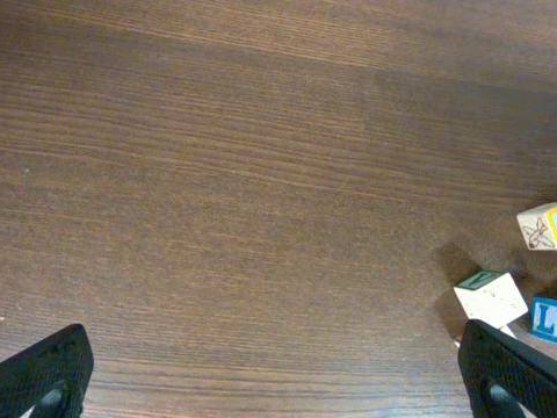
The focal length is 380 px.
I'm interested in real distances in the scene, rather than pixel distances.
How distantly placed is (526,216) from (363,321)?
15.1 cm

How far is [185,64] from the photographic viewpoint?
29.9 centimetres

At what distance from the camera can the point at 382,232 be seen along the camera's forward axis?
0.29 m

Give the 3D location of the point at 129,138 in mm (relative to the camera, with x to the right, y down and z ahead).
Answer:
(-115, -54, 290)

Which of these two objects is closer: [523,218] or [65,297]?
[65,297]

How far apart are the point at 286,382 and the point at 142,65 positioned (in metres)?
0.27

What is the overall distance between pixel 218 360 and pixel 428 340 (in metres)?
0.16

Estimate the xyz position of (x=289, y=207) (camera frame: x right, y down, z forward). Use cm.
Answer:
(0.9, -0.1, 29.2)

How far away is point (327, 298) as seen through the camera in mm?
286

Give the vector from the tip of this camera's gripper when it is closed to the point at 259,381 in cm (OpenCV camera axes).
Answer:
(-1.3, 9.3, 18.2)

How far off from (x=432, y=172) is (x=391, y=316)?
118mm

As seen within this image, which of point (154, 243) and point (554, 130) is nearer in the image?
point (154, 243)

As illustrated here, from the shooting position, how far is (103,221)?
0.926 feet

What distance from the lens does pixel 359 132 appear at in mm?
302

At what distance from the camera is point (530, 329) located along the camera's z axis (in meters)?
0.29

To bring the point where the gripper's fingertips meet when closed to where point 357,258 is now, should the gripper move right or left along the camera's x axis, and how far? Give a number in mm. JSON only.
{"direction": "right", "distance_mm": 62}

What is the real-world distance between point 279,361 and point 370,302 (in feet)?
0.27

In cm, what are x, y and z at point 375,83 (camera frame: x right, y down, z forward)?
(7.9, -10.3, 30.7)

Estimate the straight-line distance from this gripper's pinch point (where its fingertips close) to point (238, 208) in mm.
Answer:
200

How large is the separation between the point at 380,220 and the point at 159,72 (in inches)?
8.22

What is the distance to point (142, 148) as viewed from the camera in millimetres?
290

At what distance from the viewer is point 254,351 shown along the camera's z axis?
0.28 m

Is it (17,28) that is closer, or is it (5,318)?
(5,318)

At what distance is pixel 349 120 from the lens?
302 millimetres

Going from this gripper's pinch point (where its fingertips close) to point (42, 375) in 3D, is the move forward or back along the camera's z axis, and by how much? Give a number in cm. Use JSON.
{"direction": "back", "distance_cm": 2.0}
